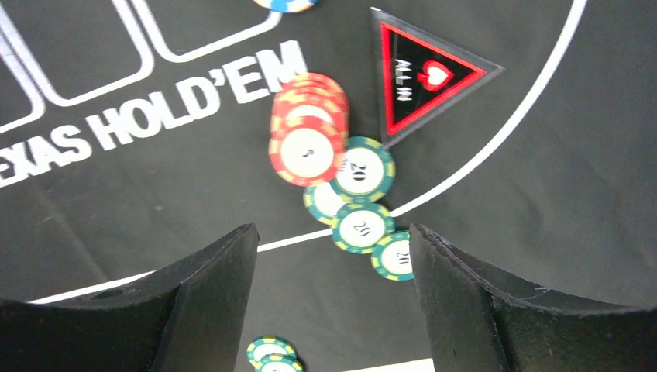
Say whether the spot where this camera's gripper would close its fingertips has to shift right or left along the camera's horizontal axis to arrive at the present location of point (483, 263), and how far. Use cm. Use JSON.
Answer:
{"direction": "right", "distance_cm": 4.6}

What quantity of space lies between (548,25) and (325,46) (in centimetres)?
11.0

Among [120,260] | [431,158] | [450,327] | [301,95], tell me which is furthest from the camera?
[120,260]

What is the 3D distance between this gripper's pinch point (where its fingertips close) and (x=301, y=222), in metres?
0.075

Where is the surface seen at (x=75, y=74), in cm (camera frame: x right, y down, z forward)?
(-15.0, -6.7, 19.2)

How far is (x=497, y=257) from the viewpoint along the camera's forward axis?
0.220 m

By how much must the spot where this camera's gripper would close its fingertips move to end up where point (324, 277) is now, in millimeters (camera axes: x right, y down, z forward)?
(-6, 35, 89)

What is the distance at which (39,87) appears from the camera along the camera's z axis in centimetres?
19.7

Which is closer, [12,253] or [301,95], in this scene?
[301,95]

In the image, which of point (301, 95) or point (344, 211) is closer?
point (301, 95)

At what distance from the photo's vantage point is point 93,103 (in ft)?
0.650

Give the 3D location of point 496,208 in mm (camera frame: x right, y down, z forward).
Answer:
(99, 11, 206)

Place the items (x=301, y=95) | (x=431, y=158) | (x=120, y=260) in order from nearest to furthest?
(x=301, y=95) < (x=431, y=158) < (x=120, y=260)

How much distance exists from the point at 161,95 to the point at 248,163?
0.062 meters

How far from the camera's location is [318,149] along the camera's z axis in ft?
0.592

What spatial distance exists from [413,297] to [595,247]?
0.120 m

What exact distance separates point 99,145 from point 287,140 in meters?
0.125

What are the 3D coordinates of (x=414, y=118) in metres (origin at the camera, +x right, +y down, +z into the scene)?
(0.043, -0.039, 0.182)

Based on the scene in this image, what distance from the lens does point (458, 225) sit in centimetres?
21.2

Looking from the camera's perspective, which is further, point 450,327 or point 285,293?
point 285,293

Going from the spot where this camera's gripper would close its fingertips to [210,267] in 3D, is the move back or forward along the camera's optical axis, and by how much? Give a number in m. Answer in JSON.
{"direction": "back", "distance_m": 0.054}

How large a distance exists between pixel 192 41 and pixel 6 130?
14.0cm

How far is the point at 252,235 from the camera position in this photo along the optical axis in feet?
0.464

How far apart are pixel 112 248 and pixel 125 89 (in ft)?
0.390

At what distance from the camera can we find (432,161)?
19.7cm

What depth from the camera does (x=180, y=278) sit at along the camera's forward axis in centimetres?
8.5

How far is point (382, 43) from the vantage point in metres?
0.168
